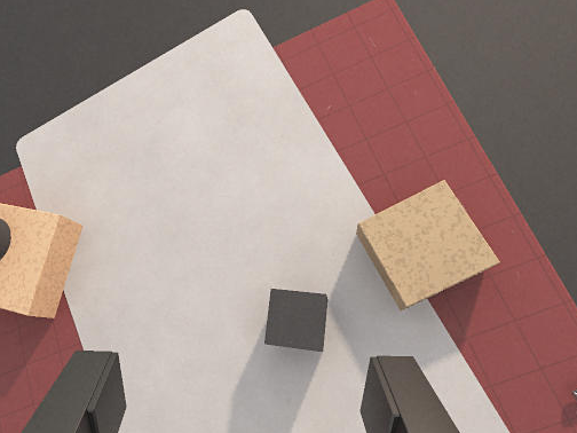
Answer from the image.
- The spot at pixel (263, 133) or the box at pixel (425, 245), which one's closer?
- the box at pixel (425, 245)
- Find the depth of the block at pixel (297, 320). Give it in cm.
- 32.0 centimetres
- Which is farther away in this picture, the spot at pixel (17, 401) or the spot at pixel (424, 40)?
- the spot at pixel (424, 40)
- Given the spot at pixel (491, 155) and the spot at pixel (366, 147), return the one farther from the camera.
- the spot at pixel (491, 155)
- Depth to the spot at pixel (240, 110), please. Give it in cm.
- 43.1 centimetres
- What's the depth to the spot at pixel (562, 360)? Give it in cm.
- 33.4 centimetres
- Measure how far the block at pixel (297, 320) and the box at pixel (425, 245) are from each other. Give it in cm.
- 11.5 centimetres
- Measure the spot at pixel (240, 110) to the spot at pixel (366, 147), straight line. Give it in cm.
- 13.1 centimetres
